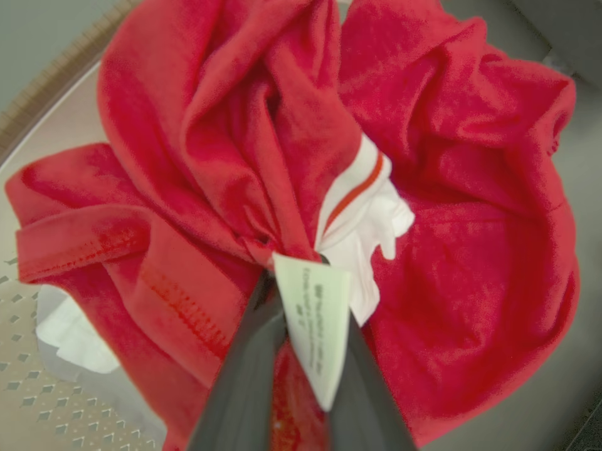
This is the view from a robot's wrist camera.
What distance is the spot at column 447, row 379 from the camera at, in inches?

5.6

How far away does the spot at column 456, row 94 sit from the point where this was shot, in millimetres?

148

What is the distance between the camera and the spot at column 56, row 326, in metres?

0.195

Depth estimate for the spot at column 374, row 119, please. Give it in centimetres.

16.7

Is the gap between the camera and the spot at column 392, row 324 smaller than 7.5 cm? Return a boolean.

False

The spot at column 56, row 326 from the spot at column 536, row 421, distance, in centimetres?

47.5

